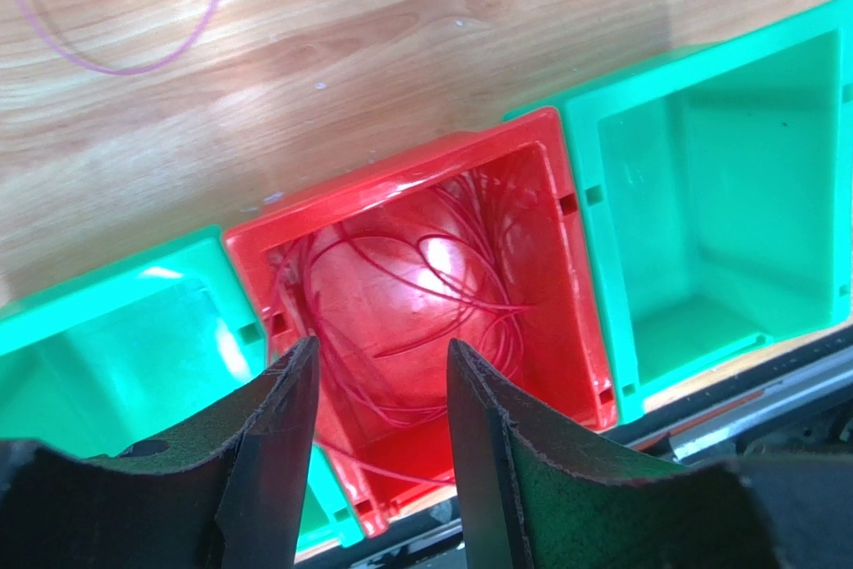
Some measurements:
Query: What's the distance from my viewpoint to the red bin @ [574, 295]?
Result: roughly 20.1 centimetres
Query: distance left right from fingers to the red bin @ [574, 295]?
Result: right by 7.4 centimetres
